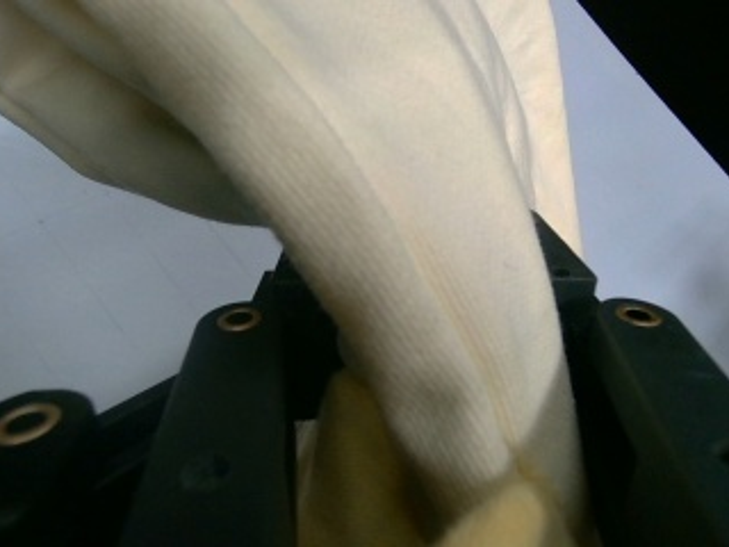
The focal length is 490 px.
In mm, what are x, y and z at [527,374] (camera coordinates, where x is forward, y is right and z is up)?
(70, 23, -15)

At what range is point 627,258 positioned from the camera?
0.343 m

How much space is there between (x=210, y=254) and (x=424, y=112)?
7.62 inches

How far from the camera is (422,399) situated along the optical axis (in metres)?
0.067

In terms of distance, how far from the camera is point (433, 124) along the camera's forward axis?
7.1 centimetres

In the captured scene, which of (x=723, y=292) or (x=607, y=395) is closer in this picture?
(x=607, y=395)

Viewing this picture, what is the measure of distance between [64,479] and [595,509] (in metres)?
0.070

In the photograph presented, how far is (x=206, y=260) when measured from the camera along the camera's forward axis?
9.57 inches

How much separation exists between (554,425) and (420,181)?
0.040 metres

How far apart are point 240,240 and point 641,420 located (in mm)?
219

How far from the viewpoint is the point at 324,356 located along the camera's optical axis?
89mm

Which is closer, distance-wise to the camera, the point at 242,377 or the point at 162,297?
the point at 242,377

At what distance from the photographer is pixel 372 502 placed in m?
0.070

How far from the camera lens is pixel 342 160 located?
0.205 ft

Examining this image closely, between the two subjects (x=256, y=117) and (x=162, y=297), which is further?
(x=162, y=297)

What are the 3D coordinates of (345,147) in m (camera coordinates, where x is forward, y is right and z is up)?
(0.063, -0.002, 0.016)

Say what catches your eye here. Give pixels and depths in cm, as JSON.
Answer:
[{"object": "ribbed cream cloth", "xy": [406, 229], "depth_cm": 6.5}]

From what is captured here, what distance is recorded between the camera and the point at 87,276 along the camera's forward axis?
0.732 feet
